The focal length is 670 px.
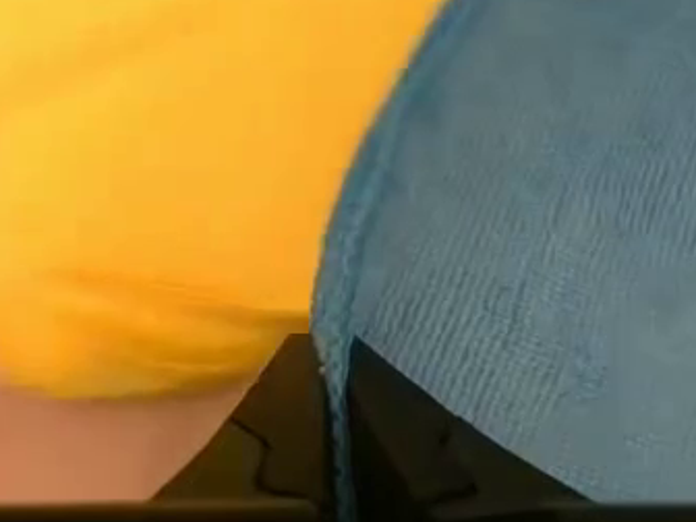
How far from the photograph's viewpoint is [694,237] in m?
0.151

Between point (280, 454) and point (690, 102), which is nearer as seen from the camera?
point (280, 454)

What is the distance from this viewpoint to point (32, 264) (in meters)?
0.159

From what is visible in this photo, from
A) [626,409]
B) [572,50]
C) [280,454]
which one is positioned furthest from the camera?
[572,50]

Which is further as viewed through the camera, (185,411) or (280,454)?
(185,411)

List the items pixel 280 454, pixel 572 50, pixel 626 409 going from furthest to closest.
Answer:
pixel 572 50 > pixel 626 409 > pixel 280 454

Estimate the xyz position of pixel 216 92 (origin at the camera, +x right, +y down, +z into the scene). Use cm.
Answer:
(-3.4, -4.3, 17.0)

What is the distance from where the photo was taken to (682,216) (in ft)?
0.499

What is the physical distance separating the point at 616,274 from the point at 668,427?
0.031m

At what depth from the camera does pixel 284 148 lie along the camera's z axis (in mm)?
166

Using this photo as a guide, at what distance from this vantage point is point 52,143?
0.169 metres

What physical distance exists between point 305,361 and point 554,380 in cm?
6.3

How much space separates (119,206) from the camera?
0.533 feet

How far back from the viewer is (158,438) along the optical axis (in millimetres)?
156

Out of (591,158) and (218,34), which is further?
(218,34)

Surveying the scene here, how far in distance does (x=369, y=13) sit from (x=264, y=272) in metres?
0.073

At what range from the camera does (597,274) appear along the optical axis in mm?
146

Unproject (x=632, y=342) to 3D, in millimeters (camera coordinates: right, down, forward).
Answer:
(57, 16, 143)

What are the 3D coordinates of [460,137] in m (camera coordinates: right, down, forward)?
(0.024, -0.027, 0.149)

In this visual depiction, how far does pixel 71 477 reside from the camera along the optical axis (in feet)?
0.508

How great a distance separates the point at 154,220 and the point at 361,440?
0.323 feet

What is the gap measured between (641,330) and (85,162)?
0.440 ft

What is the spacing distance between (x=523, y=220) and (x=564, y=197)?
11mm
